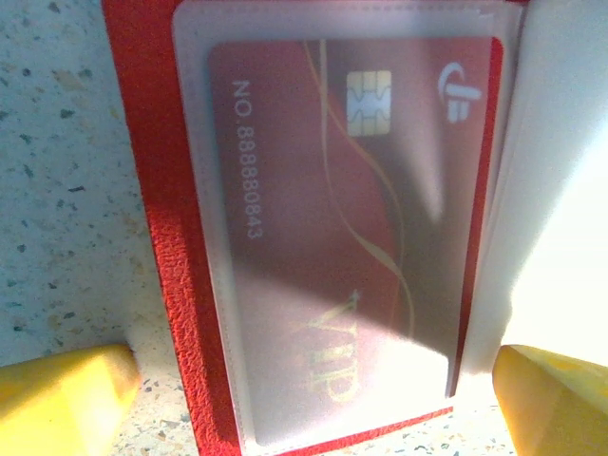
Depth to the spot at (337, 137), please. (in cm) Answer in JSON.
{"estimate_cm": 6.6}
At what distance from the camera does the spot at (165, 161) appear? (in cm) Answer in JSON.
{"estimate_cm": 6.3}
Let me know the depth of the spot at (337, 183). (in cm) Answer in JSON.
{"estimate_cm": 6.9}
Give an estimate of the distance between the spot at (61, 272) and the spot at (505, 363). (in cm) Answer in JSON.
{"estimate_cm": 10.6}
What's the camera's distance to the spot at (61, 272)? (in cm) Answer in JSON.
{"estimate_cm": 8.2}
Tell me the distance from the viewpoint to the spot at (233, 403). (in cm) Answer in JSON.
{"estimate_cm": 8.2}
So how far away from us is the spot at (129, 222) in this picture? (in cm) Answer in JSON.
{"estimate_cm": 8.0}
